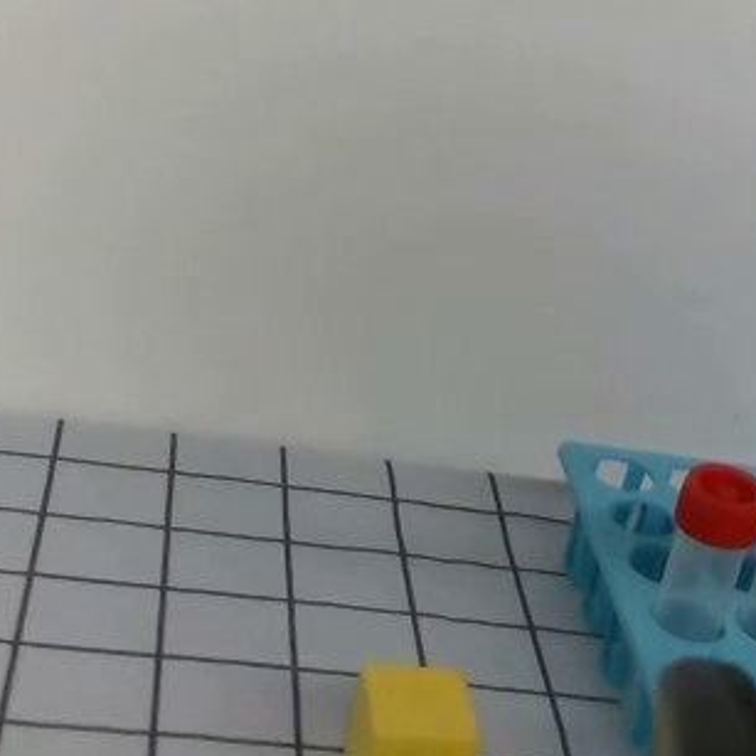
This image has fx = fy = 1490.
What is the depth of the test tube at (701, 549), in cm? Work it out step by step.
Real span ≈ 2.5 cm
Edges: (672, 540), (742, 563)
Span in the image = sqrt((742 - 672)^2 + (563 - 540)^2) = 74 px
Depth = focal length * real span / span in the image = 1490 * 2.5 / 74 = 50.3 cm
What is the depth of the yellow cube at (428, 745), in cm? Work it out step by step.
Real span ≈ 4.5 cm
Edges: (349, 739), (476, 749)
Span in the image = sqrt((476 - 349)^2 + (749 - 739)^2) = 127 px
Depth = focal length * real span / span in the image = 1490 * 4.5 / 127 = 52.8 cm
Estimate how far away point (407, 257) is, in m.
0.65
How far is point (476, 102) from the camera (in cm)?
61.2
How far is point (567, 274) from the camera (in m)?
0.65
